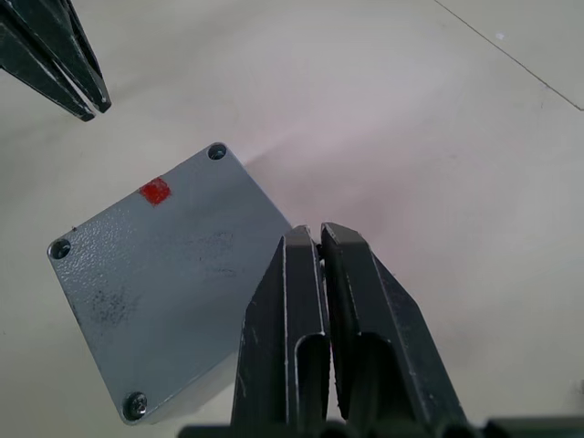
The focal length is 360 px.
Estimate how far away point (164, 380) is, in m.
0.107
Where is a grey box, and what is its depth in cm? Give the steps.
Position in the image: (159, 274)
Endpoints: (86, 342), (284, 220)
Apparent size = √((284 − 86)² + (342 − 220)²) = 233 px
Actual size ≈ 7.6 cm
Distance from the camera = focal length × actual size ÷ apparent size = 360 × 7.6 ÷ 233 = 11.7 cm
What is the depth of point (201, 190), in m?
0.138
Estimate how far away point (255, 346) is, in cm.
6.1
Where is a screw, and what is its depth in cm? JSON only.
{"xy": [137, 401], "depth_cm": 10.6}
